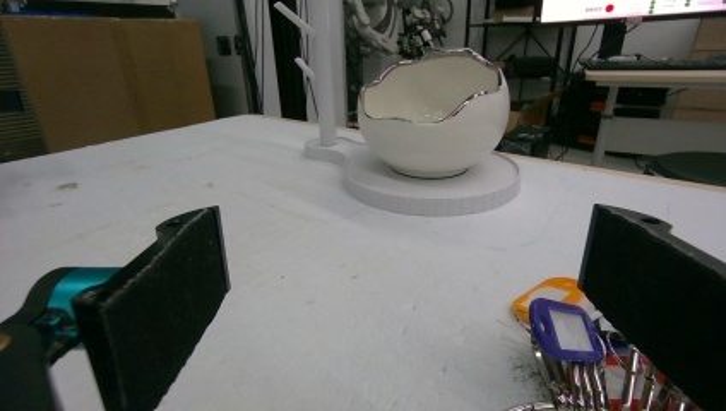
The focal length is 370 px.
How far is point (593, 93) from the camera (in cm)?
229.4
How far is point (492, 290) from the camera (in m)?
0.208
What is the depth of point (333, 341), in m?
0.177
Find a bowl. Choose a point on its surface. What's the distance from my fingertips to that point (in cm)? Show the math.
Where the fingertips would meet: at (392, 226), depth: about 11.2 cm
Bowl: at (434, 103), depth: about 37.9 cm
Forward = object depth - fingertip depth = 37.9 - 11.2 = 26.7 cm
Right of the fingertips: about 6.4 cm
Down from the fingertips: about -11.0 cm
Straight-line distance = sqrt(forward^2 + right^2 + down^2) = sqrt(26.7^2 + 6.4^2 + (-11.0)^2) = 29.6 cm
